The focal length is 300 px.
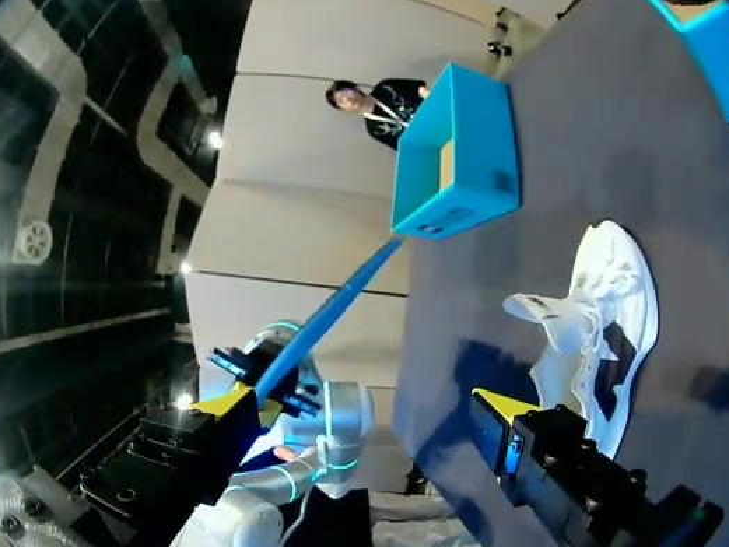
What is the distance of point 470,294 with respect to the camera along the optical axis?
61.2 centimetres

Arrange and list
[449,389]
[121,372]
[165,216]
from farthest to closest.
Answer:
[165,216], [121,372], [449,389]

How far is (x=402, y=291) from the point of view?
5.860ft

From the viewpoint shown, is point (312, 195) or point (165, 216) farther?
point (165, 216)

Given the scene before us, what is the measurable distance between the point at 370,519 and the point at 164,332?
5392 mm

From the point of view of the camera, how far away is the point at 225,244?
166.5 cm

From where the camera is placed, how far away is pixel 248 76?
1631 mm

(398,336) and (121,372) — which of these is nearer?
(398,336)

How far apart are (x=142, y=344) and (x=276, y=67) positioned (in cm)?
485.3

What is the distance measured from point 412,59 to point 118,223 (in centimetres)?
421.6

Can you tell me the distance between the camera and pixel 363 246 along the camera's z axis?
1.821 m

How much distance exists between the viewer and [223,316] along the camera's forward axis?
170.8 centimetres

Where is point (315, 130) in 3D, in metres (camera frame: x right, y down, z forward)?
(-0.327, -0.963, 1.804)

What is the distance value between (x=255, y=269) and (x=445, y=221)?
1311 millimetres

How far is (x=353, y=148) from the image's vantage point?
186.9 centimetres

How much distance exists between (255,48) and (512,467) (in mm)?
2359

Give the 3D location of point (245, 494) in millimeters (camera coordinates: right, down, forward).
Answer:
(-207, 379, 372)

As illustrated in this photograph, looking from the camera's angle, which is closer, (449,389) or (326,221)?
(449,389)

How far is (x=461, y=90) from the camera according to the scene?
0.466 metres

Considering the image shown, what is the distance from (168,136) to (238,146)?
10.892 feet

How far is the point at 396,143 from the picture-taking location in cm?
178.2

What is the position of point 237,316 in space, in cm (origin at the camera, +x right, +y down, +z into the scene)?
(-79.7, 26.6, 171.2)

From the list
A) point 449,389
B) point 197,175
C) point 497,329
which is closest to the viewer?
point 497,329
